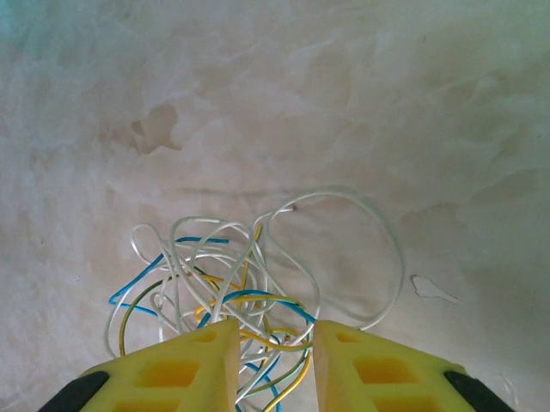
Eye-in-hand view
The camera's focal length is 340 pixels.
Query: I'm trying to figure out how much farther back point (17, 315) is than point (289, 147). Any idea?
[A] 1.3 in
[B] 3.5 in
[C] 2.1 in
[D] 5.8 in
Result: [D]
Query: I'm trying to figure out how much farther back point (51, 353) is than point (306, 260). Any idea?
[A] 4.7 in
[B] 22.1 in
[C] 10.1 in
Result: [A]
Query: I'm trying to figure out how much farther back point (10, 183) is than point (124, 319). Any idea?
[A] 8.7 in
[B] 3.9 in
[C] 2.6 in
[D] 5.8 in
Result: [B]
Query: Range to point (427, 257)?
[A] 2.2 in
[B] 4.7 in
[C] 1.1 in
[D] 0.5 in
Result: [B]
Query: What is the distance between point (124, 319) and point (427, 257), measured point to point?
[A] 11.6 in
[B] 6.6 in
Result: [B]
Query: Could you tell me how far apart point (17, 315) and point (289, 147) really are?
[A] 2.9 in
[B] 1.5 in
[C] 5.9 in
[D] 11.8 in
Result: [D]
